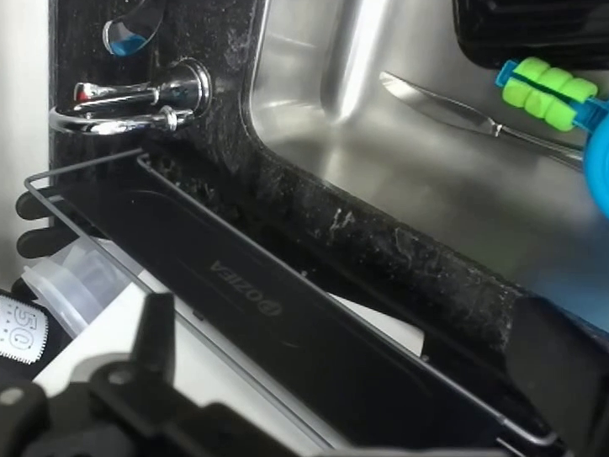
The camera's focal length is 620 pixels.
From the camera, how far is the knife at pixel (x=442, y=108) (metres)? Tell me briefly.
The depth is 0.595 metres.
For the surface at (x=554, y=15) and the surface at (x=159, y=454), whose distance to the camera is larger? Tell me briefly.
Farther: the surface at (x=554, y=15)
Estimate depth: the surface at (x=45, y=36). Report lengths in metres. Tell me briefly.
It's roughly 0.585 metres from the lens.
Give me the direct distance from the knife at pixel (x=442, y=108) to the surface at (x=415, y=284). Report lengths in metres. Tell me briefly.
Close to 0.225 metres.
